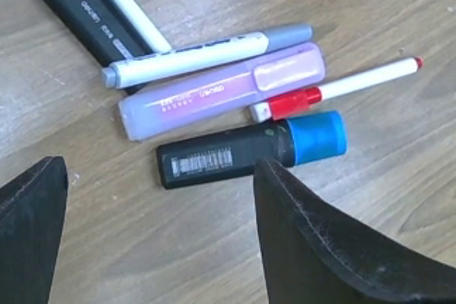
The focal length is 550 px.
**Question:** For a two-finger grasp, how wide is the purple marker at (189, 100)?
**Answer:** It's about 2.4 centimeters across.

**Question:** Need depth of the purple marker at (189, 100) from the camera.
**Answer:** It's 29.2 centimeters away.

**Question:** how long is the purple marker at (189, 100)
**Answer:** It's about 11.6 centimeters long.

